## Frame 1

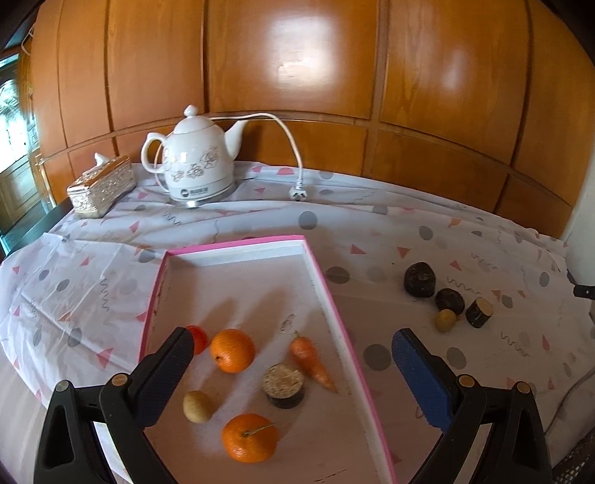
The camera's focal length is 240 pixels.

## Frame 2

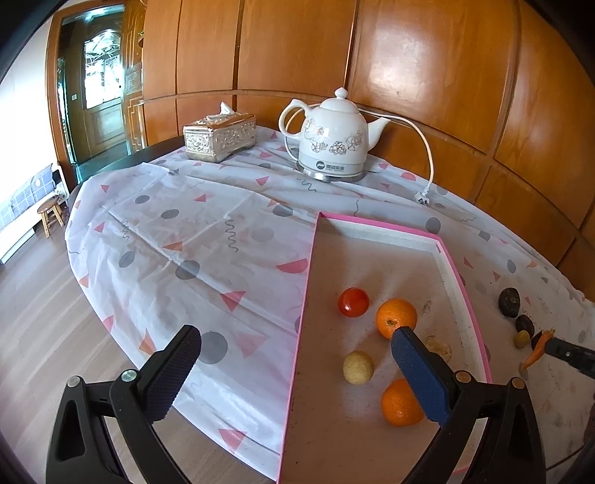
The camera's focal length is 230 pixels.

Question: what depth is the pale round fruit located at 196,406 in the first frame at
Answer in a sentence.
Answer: Measured from the camera, the pale round fruit located at 196,406 in the first frame is 5.5 inches away.

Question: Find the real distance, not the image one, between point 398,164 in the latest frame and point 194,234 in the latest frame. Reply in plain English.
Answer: Straight-line distance, point 398,164 in the latest frame to point 194,234 in the latest frame: 19.3 inches.

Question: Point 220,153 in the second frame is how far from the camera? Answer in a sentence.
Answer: The range from the camera to point 220,153 in the second frame is 19.2 inches.

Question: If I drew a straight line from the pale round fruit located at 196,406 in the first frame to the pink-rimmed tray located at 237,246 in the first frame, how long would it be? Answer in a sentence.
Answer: The Euclidean distance from the pale round fruit located at 196,406 in the first frame to the pink-rimmed tray located at 237,246 in the first frame measures 7.9 inches.

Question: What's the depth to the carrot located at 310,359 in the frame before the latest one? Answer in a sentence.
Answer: The range from the camera to the carrot located at 310,359 in the frame before the latest one is 7.4 inches.

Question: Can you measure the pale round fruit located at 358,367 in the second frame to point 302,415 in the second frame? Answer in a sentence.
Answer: Taking depth into account, the pale round fruit located at 358,367 in the second frame and point 302,415 in the second frame are 2.3 inches apart.

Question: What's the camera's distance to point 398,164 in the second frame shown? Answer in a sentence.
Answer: The image puts point 398,164 in the second frame shown at a depth of 19.6 inches.

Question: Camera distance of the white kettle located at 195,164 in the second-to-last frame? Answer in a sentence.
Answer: The distance between the lens and the white kettle located at 195,164 in the second-to-last frame is 15.4 inches.

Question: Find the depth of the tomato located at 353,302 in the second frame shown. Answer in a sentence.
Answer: The distance between the lens and the tomato located at 353,302 in the second frame shown is 8.0 inches.

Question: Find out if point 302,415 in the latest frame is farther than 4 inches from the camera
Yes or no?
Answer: Yes

